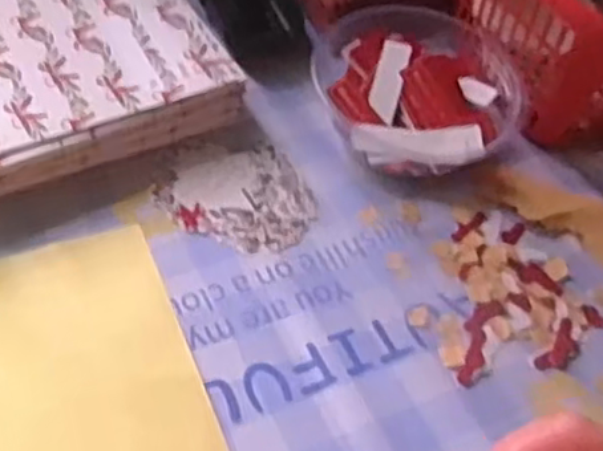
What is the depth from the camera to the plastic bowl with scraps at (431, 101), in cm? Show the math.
Edges: (316, 87), (524, 87)
Real size across the view ≈ 12.0 cm
Size in the image = 524 − 316 = 208 px
Focal length ≈ 850 px
Distance = focal length × real size ÷ size in the image = 850 × 12.0 ÷ 208 = 49.0 cm
